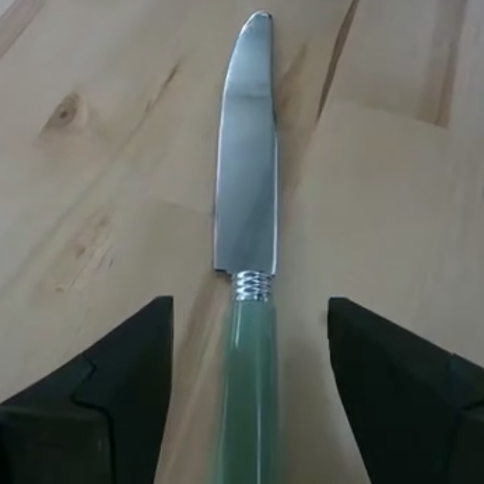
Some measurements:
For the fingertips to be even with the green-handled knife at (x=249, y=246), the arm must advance 2.8 cm.
